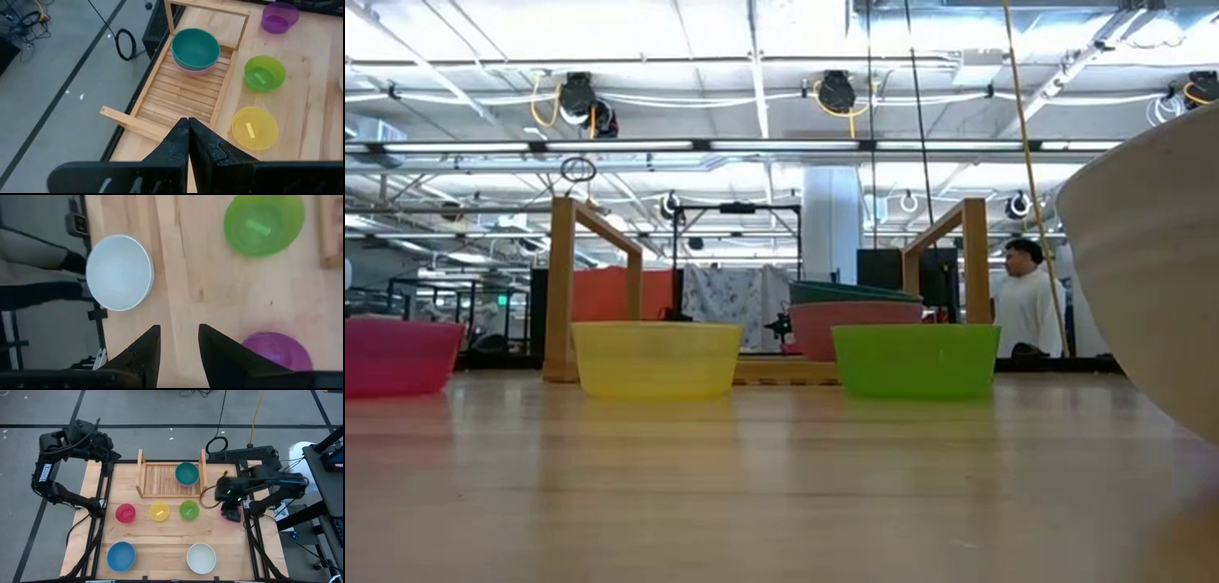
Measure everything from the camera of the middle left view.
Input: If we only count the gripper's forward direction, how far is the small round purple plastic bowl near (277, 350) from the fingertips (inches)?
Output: roughly 7.5 inches
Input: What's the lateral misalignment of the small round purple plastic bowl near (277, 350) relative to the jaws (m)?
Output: 0.204 metres right
